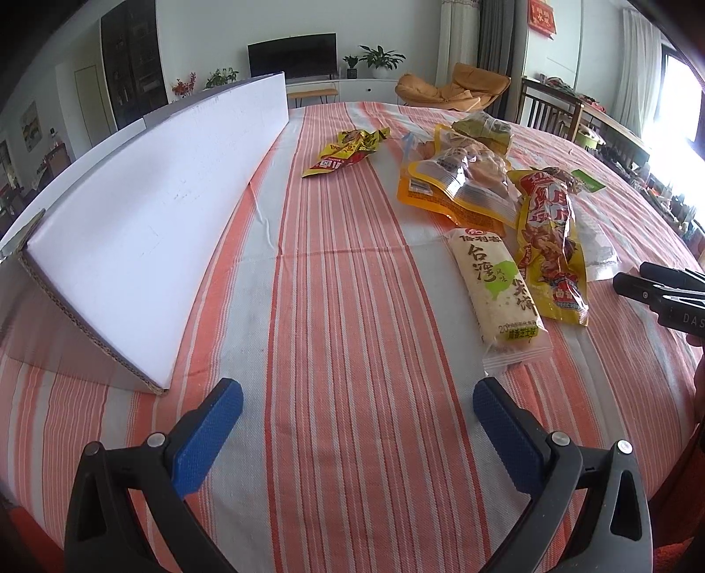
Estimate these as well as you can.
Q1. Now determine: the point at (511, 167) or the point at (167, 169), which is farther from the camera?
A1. The point at (511, 167).

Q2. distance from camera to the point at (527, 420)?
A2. 7.2 cm.

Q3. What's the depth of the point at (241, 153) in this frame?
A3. 21.2 cm.

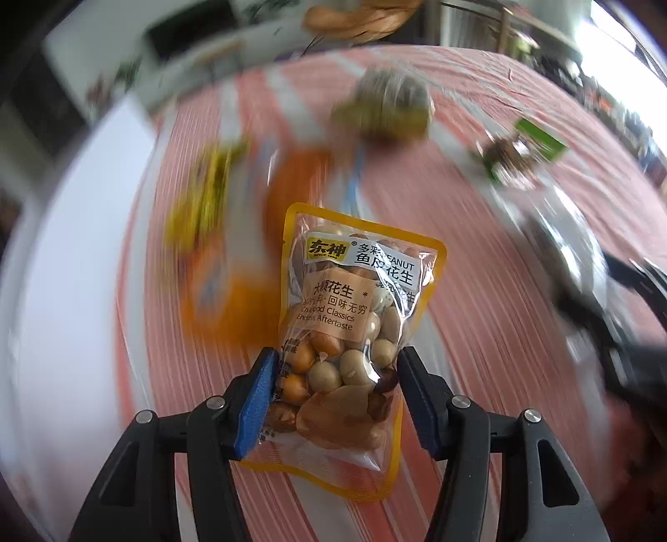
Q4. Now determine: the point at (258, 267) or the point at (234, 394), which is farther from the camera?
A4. The point at (258, 267).

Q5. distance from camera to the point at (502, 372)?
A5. 12.0 cm.

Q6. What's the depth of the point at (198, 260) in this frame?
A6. 16.2 cm.

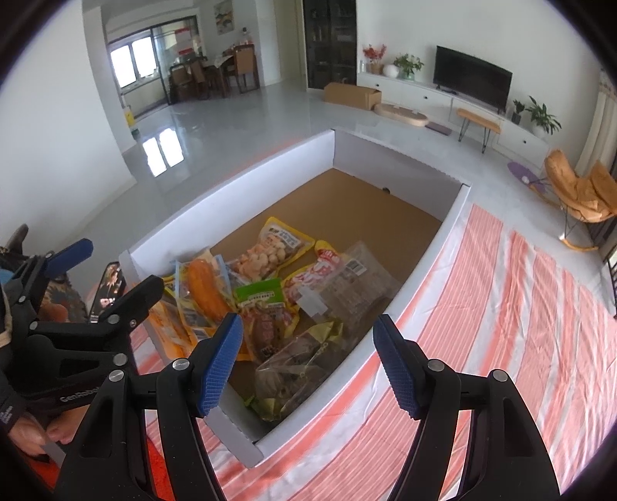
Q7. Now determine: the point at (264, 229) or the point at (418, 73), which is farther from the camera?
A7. The point at (418, 73).

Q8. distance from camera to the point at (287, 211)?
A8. 42.4 cm.

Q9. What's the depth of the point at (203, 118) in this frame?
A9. 248.6 cm.

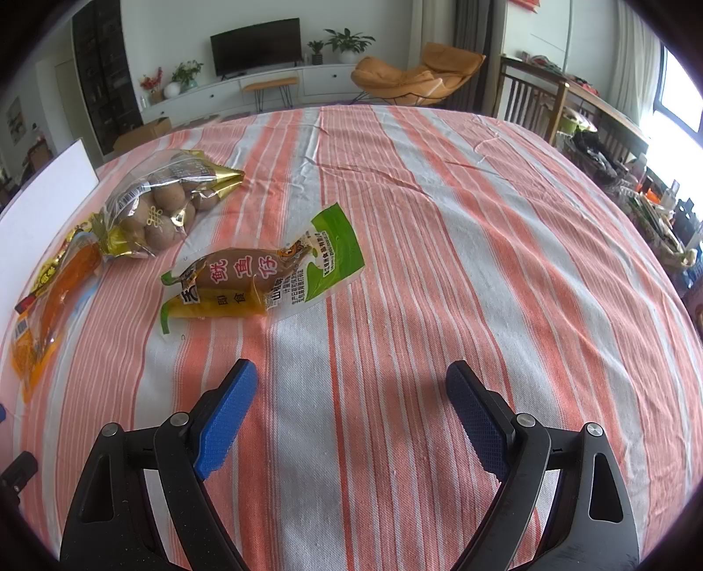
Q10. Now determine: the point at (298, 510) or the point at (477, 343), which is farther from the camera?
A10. The point at (477, 343).

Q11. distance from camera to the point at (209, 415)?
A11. 6.9 cm.

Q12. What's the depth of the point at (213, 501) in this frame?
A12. 7.5 cm.

